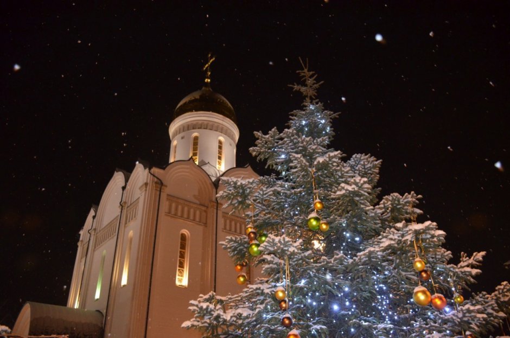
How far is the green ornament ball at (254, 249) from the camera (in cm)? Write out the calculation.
Edge pixels: (254, 240), (254, 256)
True size ≈ 23.8 cm
Size in pixels = 256 - 240 = 16 px
Focal length ≈ 380 px
Depth = focal length · true size / size in pixels = 380 · 23.8 / 16 = 565.2 cm
